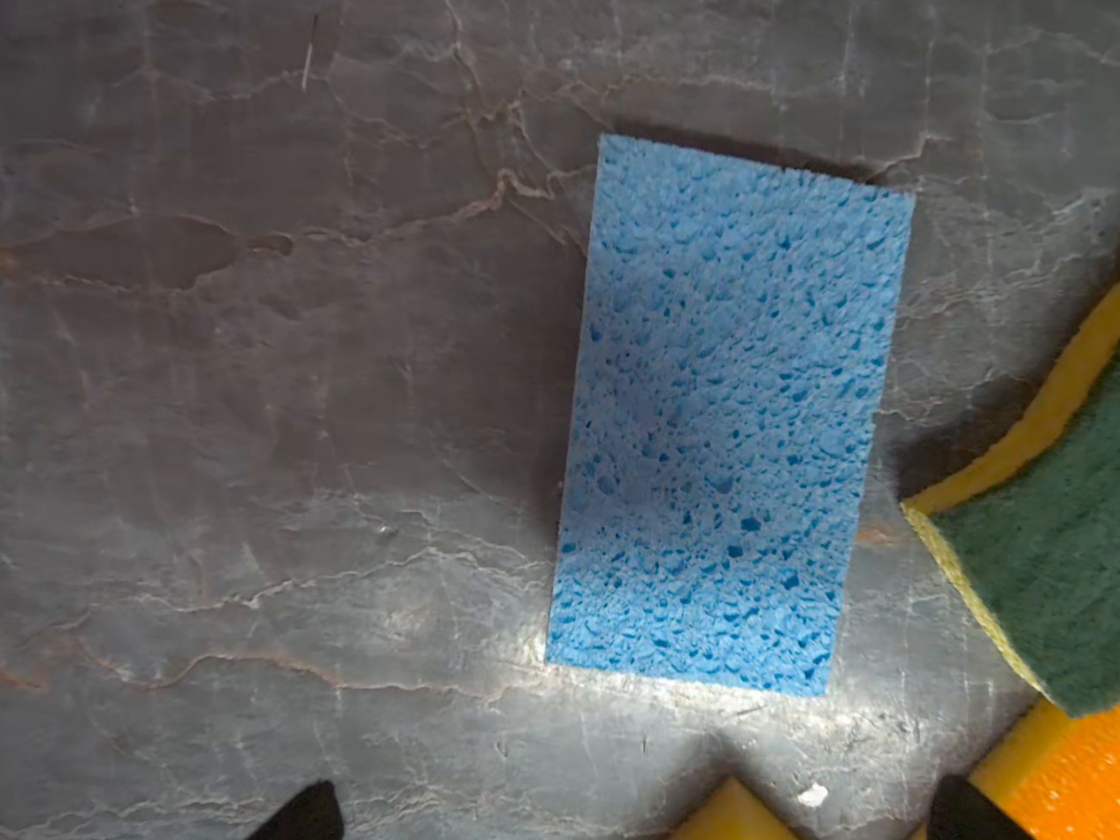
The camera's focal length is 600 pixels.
- Is the blue sponge's width bigger than 0.14 metres? Answer yes or no.
- No
- From where this photo was taken, how far away is the blue sponge, in m? Use a full sentence.
- Seen from the camera, the blue sponge lies at a depth of 0.146 metres.
